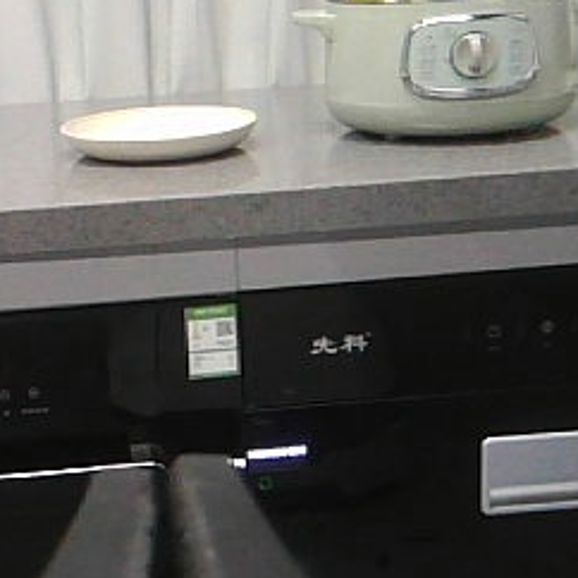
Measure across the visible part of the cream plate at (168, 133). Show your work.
Real size ≈ 18.9 cm
Edge pixels: (60, 133), (247, 133)
Size in pixels = 247 - 60 = 187 px
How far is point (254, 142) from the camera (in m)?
1.196
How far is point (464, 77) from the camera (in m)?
1.068
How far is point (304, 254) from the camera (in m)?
1.004
